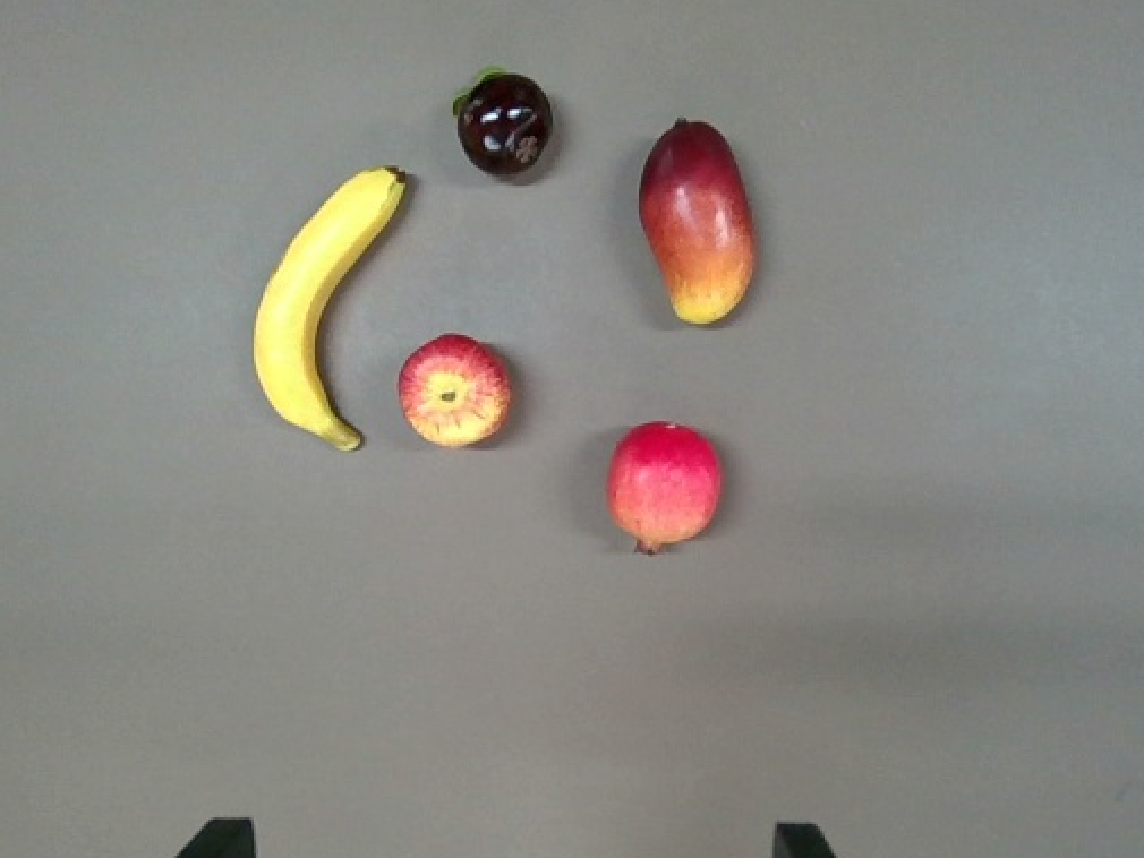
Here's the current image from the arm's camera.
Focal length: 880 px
Query: Is the apple too wide for a 4 cm grip?
(A) No
(B) Yes
Result: (B) Yes
Query: Does the banana have to move left or right to be centred horizontally in the picture?
(A) right
(B) left
Result: (A) right
Query: where is the apple at (x=454, y=392) relative to the banana at (x=320, y=302) in camera left/right, up/down, forward/back terms?
(A) 9.4 cm to the left; 6.7 cm up; 3.1 cm back
(B) 9.4 cm to the right; 6.7 cm up; 3.1 cm back
(C) 9.4 cm to the left; 6.7 cm down; 3.1 cm back
(D) 9.4 cm to the right; 6.7 cm down; 3.1 cm back
Result: (D) 9.4 cm to the right; 6.7 cm down; 3.1 cm back
